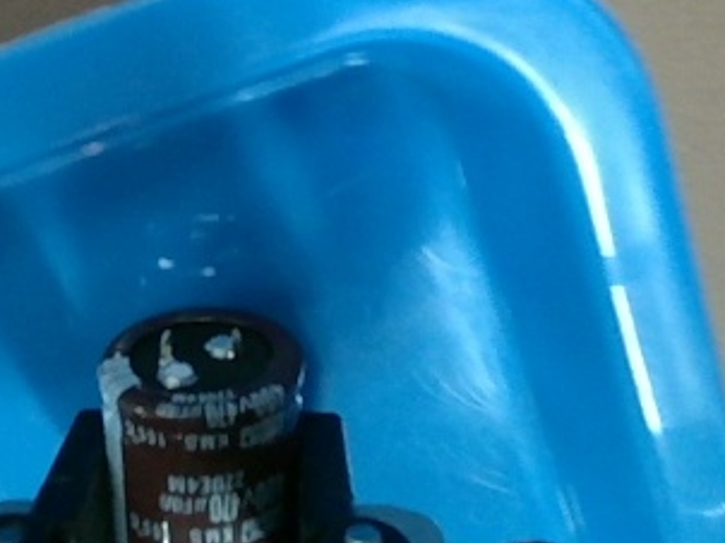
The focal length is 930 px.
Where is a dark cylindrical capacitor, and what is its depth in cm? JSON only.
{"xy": [200, 383], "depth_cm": 13.1}
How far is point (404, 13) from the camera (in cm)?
11.0
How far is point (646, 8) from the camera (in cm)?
14.3
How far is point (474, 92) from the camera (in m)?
0.127
